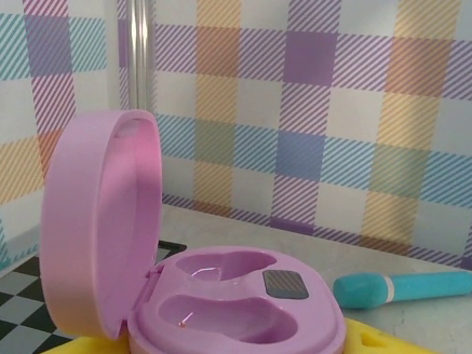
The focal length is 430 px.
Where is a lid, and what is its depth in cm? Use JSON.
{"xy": [86, 258], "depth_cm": 5.8}
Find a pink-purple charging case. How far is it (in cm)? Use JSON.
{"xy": [236, 328], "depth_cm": 7.3}
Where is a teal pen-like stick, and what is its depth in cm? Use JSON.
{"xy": [359, 290], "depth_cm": 53.5}
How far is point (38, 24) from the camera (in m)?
0.630
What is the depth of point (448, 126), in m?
0.684
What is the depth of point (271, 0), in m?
0.733
